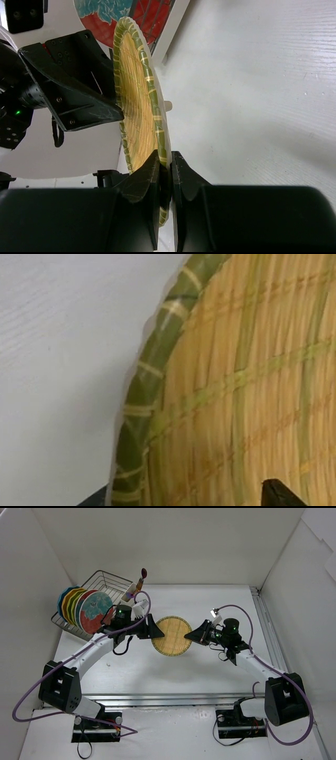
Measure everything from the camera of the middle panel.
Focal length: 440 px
For pixel <245, 474> and pixel <97, 432>, whose distance to the camera is larger?
pixel <97, 432>
What depth would a depth sensor at the camera report for the bowl located at <276, 384> (mm)?
157
From where the camera stands, is pixel <276, 314> or pixel <177, 308> closer?
pixel <177, 308>
Can you tell how far pixel <138, 379> is from the camera (mm)?
98
need distance pixel <276, 314> to the bowl located at <276, 384>
Report lengths in mm.
26
From the camera, how far is pixel <200, 324> (mm)?
121
What distance separates pixel <270, 270> from the camera (mm)?
135
Work out how far pixel <177, 308> is from pixel <245, 474>. Report lengths in mm.
75
